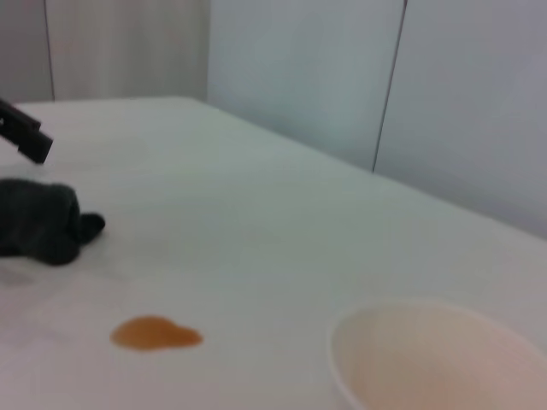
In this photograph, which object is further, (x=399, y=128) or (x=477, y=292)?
(x=399, y=128)

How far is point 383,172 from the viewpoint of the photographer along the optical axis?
1.988 feet

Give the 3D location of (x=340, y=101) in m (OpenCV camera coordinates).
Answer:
(0.075, -0.130, 0.639)

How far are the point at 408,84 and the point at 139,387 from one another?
0.43m

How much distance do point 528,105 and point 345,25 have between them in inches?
9.36

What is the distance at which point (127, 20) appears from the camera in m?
1.17

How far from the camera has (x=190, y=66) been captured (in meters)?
1.05

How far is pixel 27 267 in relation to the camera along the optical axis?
33.8cm

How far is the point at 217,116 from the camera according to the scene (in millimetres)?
748

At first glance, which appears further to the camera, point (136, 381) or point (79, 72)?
point (79, 72)

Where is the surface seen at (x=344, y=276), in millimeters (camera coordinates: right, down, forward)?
(46, 49, 365)

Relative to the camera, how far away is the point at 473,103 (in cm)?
50.8

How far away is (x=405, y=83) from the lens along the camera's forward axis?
0.56 metres

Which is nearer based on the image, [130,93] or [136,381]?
[136,381]

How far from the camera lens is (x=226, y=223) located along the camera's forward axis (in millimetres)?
426

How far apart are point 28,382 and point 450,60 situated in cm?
45.6

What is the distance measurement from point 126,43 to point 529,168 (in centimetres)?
97.7

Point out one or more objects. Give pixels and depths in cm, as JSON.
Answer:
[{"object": "rag", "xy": [38, 224], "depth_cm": 33.9}]
